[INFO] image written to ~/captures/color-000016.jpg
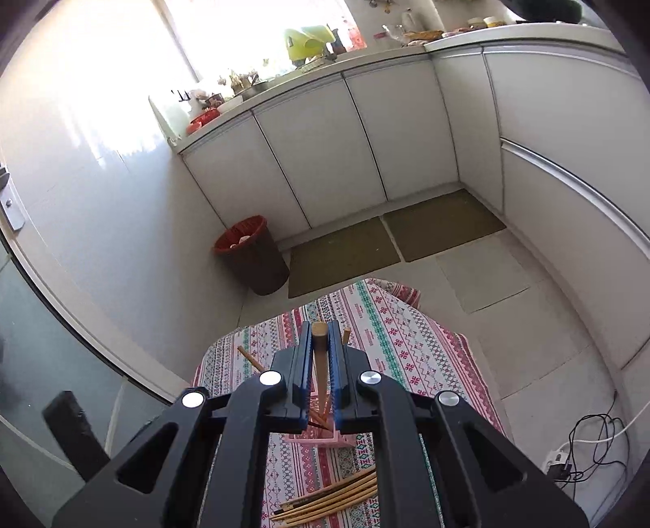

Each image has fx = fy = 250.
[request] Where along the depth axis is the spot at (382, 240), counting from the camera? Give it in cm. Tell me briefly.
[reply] It's 109.5 centimeters away.
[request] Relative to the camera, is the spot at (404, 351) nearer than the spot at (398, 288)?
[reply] Yes
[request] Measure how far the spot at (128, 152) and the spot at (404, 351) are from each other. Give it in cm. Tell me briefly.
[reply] I'd say 103.2 centimeters.
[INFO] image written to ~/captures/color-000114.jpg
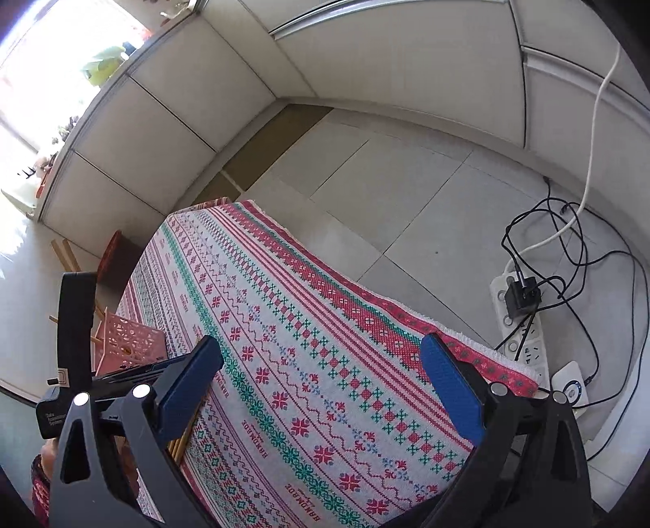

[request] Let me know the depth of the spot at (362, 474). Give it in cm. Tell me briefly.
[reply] About 12.5 centimeters.
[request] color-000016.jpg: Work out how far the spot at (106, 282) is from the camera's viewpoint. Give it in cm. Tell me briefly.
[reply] Close to 47.5 centimeters.
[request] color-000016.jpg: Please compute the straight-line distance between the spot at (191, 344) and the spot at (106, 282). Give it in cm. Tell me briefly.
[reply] Just about 36.4 centimeters.
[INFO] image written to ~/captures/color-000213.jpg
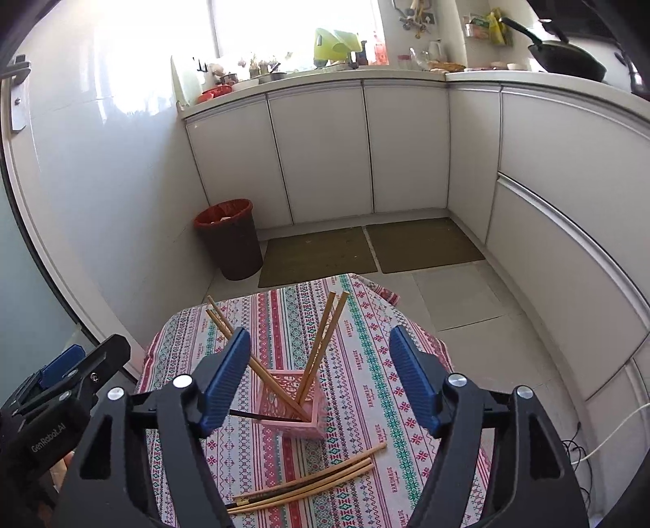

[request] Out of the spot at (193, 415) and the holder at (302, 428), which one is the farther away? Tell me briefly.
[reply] the holder at (302, 428)
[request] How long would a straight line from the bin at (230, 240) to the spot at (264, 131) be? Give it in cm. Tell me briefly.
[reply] 48.6 centimeters
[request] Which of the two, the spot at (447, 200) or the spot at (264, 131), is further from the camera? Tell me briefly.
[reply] The spot at (447, 200) is the farther one.
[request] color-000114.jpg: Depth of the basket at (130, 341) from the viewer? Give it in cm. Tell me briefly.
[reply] Estimated at 24.4 centimeters.
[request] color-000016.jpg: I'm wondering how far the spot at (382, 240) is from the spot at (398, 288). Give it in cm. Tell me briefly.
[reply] I get 54.2 centimeters.
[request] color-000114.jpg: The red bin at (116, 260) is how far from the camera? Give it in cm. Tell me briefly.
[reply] Its depth is about 76.7 centimeters.
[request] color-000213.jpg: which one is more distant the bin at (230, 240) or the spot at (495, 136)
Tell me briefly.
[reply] The bin at (230, 240) lies farther out.
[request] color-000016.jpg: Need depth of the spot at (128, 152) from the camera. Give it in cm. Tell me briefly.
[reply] That's 61.9 centimeters.
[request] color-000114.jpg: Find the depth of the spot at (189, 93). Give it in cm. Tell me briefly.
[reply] I'd estimate 77.4 centimeters.
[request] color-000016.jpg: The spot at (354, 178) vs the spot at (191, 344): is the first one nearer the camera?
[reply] No
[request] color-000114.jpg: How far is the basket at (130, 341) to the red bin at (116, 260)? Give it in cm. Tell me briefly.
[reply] Around 79.5 centimeters.
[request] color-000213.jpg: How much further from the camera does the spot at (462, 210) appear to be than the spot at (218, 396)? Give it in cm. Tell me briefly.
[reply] About 93.2 centimeters further away.
